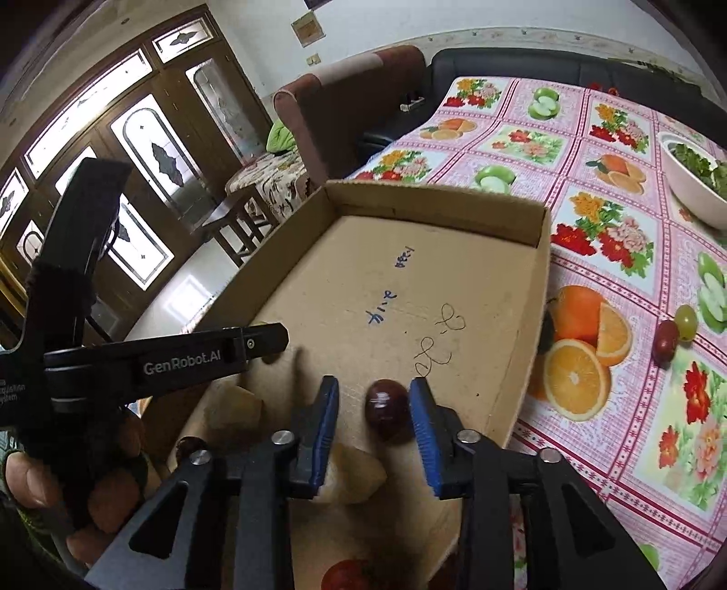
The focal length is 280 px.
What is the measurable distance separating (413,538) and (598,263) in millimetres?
213

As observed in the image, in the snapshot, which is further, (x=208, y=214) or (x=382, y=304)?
(x=208, y=214)

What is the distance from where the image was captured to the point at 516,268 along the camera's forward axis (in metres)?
0.17

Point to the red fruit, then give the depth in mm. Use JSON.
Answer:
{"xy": [387, 406], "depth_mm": 121}

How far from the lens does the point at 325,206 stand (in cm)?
25.9

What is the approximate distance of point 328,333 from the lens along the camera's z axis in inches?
7.36

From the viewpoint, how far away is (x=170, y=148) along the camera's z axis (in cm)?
185.1

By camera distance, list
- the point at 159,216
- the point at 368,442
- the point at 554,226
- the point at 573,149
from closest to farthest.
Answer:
the point at 368,442
the point at 554,226
the point at 573,149
the point at 159,216

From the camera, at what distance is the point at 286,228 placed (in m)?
0.23

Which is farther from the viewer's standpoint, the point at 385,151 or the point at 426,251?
the point at 385,151

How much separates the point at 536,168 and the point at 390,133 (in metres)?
1.07

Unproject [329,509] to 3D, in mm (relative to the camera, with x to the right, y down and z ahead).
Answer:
(-22, 103, 119)

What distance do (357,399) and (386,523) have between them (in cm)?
7.2

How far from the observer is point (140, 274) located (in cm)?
214.6

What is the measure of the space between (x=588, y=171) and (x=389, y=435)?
32.1 cm

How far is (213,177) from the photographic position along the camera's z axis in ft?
7.81

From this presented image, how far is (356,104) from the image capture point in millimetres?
1078

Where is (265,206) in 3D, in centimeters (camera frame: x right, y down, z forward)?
(-70.6, -70.9, 168.4)
